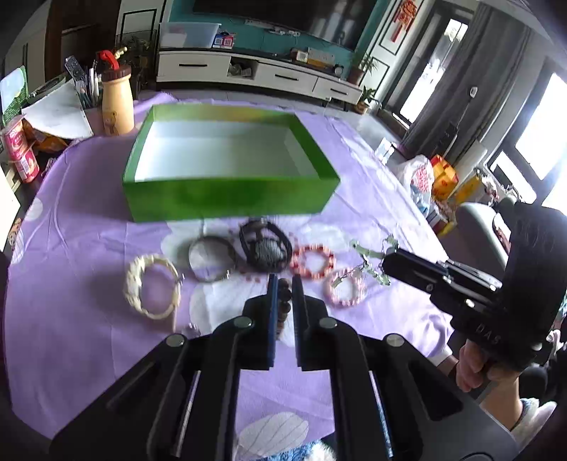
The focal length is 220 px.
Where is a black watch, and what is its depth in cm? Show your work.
Position in the image: (265, 246)
Opposite edges: (244, 253), (288, 238)
Size in the image = √((288 − 244)² + (253 − 238)²) = 46 px
Real size ≈ 5.8 cm
Depth = focal length × real size ÷ size in the image = 220 × 5.8 ÷ 46 = 27.7 cm
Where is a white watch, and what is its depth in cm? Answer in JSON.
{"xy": [150, 287], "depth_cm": 19.6}
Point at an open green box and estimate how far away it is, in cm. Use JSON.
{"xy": [226, 170], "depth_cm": 34.0}
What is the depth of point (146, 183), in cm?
19.2
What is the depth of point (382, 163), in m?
0.558
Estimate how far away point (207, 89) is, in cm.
154.3
